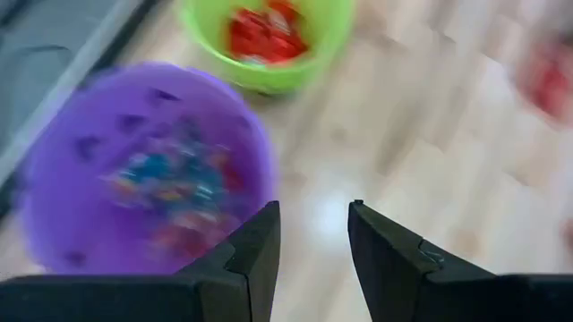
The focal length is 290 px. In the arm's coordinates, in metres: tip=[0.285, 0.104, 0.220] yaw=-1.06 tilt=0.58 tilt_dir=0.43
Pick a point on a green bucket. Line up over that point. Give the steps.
Green bucket: at (335, 19)
Where the gripper would land: (288, 225)
Offset right in the picture ≈ 0.041 m
Offset up in the picture ≈ 0.196 m
Picture right, in the arm's axes = (cos(yaw), sin(yaw)) = (cos(-1.06), sin(-1.06)) = (0.489, -0.872)
Picture up, in the arm's axes = (-sin(yaw), cos(yaw)) = (0.872, 0.489)
Move = offset right × picture right + offset up × picture up = 0.041 × (0.489, -0.872) + 0.196 × (0.872, 0.489) = (0.191, 0.060) m
Goal = tip + move = (0.285, 0.104) + (0.191, 0.060) = (0.476, 0.164) m
Distance to move = √(0.191² + 0.060²) = 0.200 m
Lined up before the move (within 0.02 m)? 0.200 ≥ 0.02, so no
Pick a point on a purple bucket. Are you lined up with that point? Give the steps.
Purple bucket: at (86, 233)
Where the gripper would land: (288, 225)
Offset right in the picture ≈ -0.170 m
Offset up in the picture ≈ -0.008 m
Picture right, in the arm's axes = (cos(yaw), sin(yaw)) = (cos(-1.06), sin(-1.06)) = (0.489, -0.872)
Picture up, in the arm's axes = (-sin(yaw), cos(yaw)) = (0.872, 0.489)
Move = offset right × picture right + offset up × picture up = -0.170 × (0.489, -0.872) + (-0.008) × (0.872, 0.489) = (-0.090, 0.144) m
Goal = tip + move = (0.285, 0.104) + (-0.090, 0.144) = (0.195, 0.248) m
Distance to move = √((-0.090)² + 0.144²) = 0.170 m
Lined up (within 0.02 m)? 0.170 ≥ 0.02, so no
